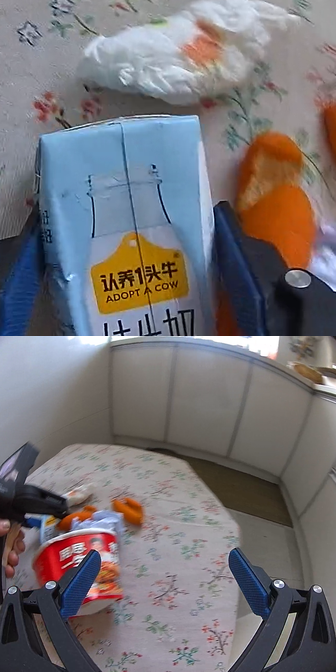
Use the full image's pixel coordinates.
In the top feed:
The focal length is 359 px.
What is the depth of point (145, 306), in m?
0.09
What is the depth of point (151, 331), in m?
0.09
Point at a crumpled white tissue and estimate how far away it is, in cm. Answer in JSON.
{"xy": [182, 50], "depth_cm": 12.4}
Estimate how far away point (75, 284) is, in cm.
9.2
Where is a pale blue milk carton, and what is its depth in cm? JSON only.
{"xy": [135, 207], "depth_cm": 9.8}
